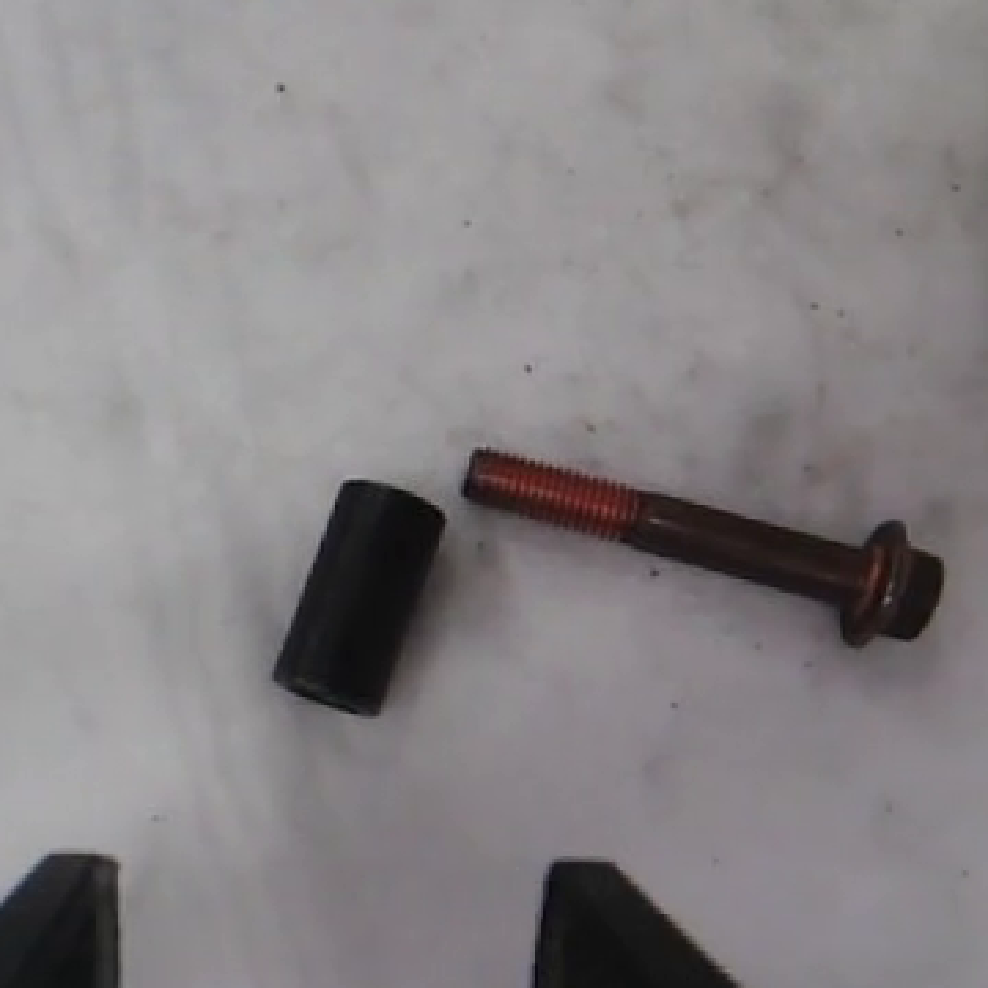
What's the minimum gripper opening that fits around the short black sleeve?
0.7 inches
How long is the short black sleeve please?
1.4 inches, roughly.
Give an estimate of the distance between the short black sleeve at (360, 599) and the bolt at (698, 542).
Straight line: 2.1 inches.
